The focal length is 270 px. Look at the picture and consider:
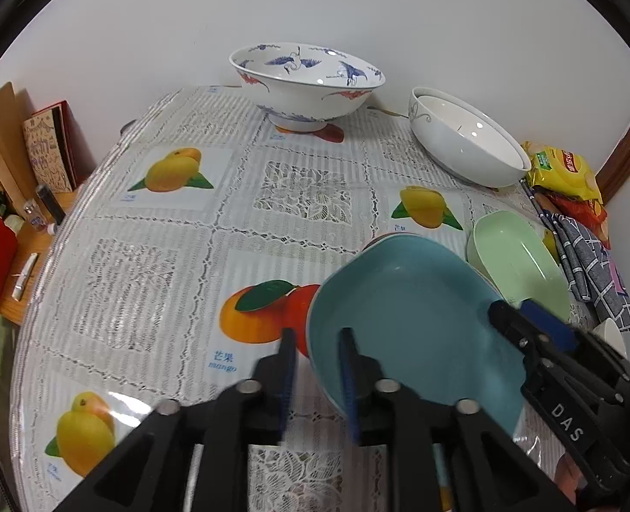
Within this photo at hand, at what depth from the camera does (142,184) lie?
0.207 metres

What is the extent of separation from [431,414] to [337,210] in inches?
7.14

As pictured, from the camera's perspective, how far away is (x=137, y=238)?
17.7 centimetres

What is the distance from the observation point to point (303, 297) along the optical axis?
0.177 m

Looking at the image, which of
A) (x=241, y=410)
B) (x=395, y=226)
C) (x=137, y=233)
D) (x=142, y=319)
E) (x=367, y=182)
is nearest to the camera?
(x=241, y=410)

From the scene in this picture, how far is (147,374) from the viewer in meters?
0.128

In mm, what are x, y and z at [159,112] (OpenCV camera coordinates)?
(-212, -200, 280)

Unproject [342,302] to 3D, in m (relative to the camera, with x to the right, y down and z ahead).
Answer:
(0.017, 0.028, 0.160)

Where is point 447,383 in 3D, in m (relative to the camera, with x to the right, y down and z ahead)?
(0.088, 0.083, 0.144)

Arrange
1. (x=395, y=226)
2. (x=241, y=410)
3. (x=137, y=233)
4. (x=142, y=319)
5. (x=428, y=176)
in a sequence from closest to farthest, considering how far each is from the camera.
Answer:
(x=241, y=410) < (x=142, y=319) < (x=137, y=233) < (x=395, y=226) < (x=428, y=176)

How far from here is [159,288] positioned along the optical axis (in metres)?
0.160

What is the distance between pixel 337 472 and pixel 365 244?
16.4cm

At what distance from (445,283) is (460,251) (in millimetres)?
79

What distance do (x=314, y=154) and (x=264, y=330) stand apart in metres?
0.189

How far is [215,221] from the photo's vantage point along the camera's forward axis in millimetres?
198

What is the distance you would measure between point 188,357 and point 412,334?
0.143 metres

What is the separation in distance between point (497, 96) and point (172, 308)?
54.8 cm

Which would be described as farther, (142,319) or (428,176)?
(428,176)

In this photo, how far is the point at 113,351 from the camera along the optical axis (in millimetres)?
129

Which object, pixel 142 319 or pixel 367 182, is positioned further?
pixel 367 182

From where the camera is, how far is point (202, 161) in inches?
9.20

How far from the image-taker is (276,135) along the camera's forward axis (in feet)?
0.906

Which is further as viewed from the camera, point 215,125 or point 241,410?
point 215,125
